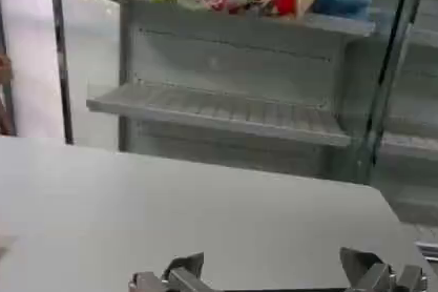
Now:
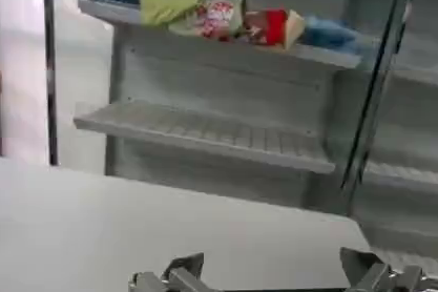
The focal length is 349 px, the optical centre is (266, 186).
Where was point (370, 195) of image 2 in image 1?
[388, 168]
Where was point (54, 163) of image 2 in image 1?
[69, 142]
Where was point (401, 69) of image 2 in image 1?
[418, 34]
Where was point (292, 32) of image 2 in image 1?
[304, 0]
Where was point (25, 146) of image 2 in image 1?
[40, 132]
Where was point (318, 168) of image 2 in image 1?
[333, 141]
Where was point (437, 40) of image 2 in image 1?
out of view
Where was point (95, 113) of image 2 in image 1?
[107, 95]
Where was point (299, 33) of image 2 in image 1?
[311, 0]
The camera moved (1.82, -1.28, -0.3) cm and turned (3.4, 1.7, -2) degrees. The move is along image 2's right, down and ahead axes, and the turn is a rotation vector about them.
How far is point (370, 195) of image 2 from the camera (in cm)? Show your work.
Same point in image 1: (388, 168)
Lens distortion: small
With the camera's turn undone = (388, 168) rotated by (-3.4, -1.7, 2) degrees = (377, 193)
Disparity in x = 377 - 370 = 7 px, too small to triangulate
Depth ~ 157.4 cm
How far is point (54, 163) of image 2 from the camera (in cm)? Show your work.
Same point in image 1: (69, 142)
Lens distortion: small
With the camera's turn undone = (69, 142) rotated by (-3.4, -1.7, 2) degrees = (58, 155)
Disparity in y = 155 - 163 = -8 px, too small to triangulate
Depth ~ 111.0 cm
